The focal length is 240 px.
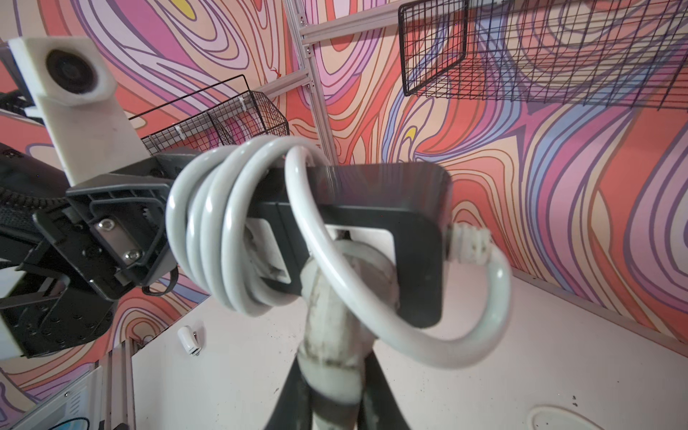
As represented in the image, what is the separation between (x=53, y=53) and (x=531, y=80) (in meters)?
0.519

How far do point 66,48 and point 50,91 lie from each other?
2.6 cm

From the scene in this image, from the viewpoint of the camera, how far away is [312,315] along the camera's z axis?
6.7 centimetres

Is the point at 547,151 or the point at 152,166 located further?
the point at 547,151

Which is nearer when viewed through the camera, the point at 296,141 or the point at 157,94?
the point at 296,141

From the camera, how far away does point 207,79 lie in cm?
54.4

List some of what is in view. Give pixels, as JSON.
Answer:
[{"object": "white plug", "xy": [335, 319]}]

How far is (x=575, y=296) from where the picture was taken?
450mm

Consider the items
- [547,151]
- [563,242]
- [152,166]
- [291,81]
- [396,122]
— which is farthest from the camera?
[291,81]

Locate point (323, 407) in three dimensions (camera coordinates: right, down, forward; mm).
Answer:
(-2, 46, 62)

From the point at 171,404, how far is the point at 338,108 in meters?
0.751

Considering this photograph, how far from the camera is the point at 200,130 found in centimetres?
54.5

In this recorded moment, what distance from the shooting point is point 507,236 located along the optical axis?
1.665 feet

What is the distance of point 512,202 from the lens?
0.467 meters

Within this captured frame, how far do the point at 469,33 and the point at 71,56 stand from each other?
1.590 feet

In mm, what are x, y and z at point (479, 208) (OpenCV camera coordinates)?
(323, -13, 525)

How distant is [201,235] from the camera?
9.2cm

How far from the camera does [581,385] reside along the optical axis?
1.143 ft
